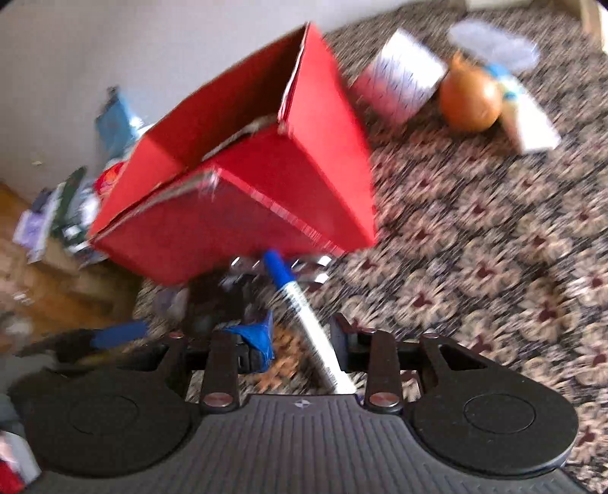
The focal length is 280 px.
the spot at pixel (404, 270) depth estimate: 19 cm
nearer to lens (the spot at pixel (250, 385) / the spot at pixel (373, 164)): The spot at pixel (250, 385)
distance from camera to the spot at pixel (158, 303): 34 cm
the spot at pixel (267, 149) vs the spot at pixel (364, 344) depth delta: 4 cm
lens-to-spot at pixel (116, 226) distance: 21 cm
